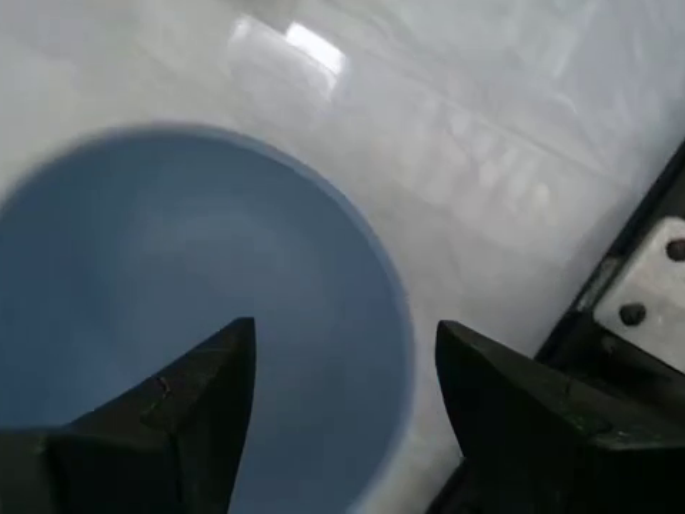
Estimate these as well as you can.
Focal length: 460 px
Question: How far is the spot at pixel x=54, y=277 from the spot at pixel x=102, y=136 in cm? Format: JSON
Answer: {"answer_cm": 7.4}

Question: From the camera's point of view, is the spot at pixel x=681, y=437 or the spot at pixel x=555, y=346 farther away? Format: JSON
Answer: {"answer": "spot at pixel x=555, y=346"}

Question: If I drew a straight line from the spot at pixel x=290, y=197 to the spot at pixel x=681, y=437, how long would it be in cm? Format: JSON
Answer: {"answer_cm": 18.0}

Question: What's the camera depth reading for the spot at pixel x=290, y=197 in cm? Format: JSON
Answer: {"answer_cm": 21.9}

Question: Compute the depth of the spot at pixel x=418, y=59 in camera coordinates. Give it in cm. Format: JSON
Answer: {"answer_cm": 21.0}

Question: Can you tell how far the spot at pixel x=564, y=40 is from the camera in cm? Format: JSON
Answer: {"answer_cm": 20.8}

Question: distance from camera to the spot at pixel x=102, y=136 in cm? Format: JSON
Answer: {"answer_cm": 21.3}

